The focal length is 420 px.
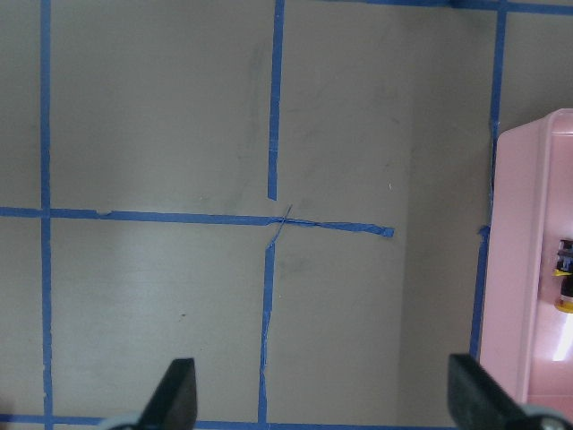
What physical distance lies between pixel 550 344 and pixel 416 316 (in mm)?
155

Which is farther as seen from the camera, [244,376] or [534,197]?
[244,376]

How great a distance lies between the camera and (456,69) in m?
0.436

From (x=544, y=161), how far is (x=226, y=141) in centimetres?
29.7

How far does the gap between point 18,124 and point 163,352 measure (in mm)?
288

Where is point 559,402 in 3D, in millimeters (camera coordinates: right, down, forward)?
(311, 213, 472)

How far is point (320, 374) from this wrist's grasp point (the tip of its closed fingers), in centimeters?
33.0

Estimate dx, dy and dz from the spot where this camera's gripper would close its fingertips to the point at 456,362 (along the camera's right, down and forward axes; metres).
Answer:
(0.044, -0.009, -0.022)

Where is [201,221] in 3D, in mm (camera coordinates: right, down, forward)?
(-92, 6, 448)

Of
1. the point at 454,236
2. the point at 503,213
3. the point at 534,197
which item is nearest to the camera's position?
the point at 534,197

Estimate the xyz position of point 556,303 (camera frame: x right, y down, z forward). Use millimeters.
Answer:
(295, 95, 455)

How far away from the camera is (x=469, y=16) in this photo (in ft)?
1.412

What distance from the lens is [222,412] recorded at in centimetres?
46.9

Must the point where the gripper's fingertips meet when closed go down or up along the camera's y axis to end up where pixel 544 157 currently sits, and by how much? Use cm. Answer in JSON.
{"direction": "up", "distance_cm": 10.8}

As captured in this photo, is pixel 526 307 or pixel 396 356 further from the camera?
pixel 396 356

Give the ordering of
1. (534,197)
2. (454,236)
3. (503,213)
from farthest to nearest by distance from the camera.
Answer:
(454,236) → (503,213) → (534,197)

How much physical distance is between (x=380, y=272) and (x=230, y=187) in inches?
7.41

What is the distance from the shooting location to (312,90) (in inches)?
17.15

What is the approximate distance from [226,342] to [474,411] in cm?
36.8

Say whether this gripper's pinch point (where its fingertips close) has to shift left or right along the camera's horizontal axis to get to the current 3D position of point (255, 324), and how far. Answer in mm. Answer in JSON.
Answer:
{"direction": "left", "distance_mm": 48}

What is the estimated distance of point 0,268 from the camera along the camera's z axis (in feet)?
1.472

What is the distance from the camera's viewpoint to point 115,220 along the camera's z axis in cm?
44.6

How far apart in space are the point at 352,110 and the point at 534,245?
0.216 metres

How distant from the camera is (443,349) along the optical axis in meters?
0.466

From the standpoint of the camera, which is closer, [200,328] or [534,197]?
[534,197]

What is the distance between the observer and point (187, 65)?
431 millimetres

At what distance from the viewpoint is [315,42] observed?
1.414 feet
